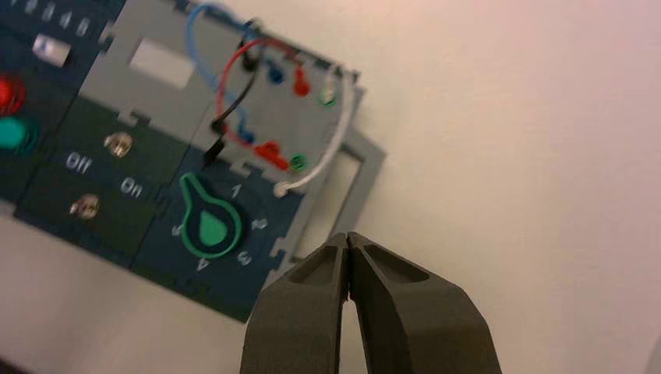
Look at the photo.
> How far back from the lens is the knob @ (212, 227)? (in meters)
About 0.24 meters.
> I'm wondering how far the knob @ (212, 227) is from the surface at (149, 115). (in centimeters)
I get 11 centimeters.
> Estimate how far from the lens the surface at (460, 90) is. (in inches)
Depth: 14 inches.
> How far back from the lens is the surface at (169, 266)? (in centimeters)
About 25 centimeters.
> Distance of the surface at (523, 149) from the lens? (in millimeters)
351 millimeters, roughly.
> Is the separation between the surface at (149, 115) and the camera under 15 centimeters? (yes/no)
No
